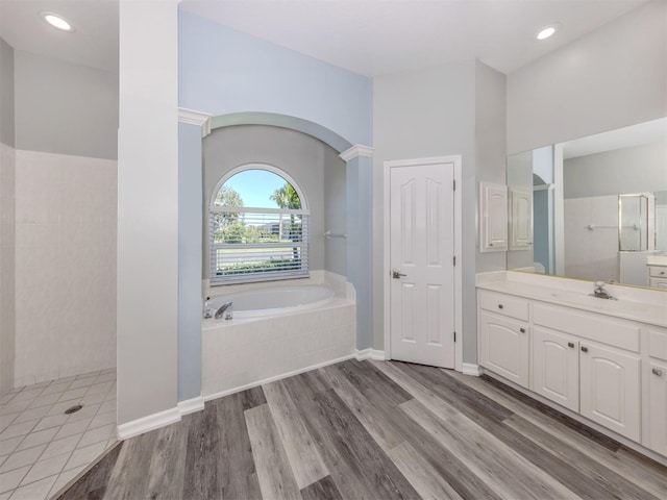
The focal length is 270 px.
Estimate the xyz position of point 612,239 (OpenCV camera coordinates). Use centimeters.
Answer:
(217, -9, 207)

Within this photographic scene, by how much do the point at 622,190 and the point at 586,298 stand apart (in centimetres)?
86

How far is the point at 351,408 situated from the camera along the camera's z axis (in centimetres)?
202

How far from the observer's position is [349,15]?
201cm

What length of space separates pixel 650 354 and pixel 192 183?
10.2ft

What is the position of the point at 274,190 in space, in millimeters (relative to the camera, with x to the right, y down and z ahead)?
(-854, -869, 3869)

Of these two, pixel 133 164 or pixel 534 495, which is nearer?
pixel 534 495

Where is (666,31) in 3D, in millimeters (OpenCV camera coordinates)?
(2242, -1470, 1796)

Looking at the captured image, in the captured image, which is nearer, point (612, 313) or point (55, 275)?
point (612, 313)

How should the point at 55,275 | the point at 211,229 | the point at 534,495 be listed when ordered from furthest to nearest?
the point at 211,229, the point at 55,275, the point at 534,495

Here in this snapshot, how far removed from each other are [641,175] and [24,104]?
4.94 m

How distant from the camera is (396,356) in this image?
2783mm

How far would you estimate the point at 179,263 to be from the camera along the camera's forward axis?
195cm

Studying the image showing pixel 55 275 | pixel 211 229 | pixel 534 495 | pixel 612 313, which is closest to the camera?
pixel 534 495

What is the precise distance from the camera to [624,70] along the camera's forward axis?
6.51ft

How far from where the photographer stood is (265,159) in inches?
147

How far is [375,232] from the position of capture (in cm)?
285

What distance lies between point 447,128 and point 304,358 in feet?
8.57

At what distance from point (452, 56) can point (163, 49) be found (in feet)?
7.88

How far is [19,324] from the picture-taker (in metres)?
2.27

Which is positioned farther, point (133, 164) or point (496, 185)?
point (496, 185)

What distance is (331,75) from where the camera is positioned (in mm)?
2633

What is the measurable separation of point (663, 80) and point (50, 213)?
16.0 feet
